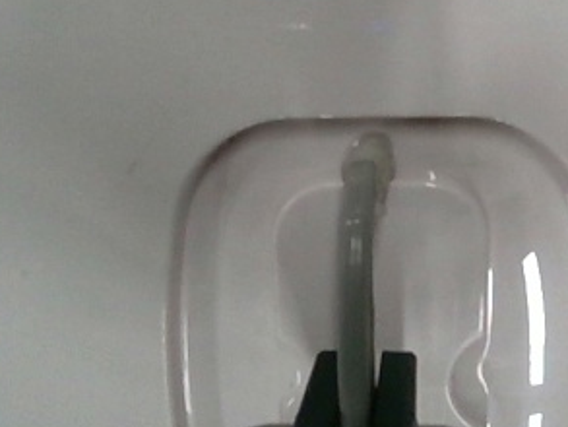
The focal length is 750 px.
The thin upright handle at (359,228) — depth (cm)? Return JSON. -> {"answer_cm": 15.7}
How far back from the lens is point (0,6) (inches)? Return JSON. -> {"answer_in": 6.5}
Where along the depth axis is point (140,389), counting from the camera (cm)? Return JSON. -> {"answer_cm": 18.9}
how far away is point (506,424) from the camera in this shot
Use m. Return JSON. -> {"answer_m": 0.176}
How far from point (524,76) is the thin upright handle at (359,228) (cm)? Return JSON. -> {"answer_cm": 4.8}
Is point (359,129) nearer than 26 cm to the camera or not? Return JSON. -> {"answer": true}
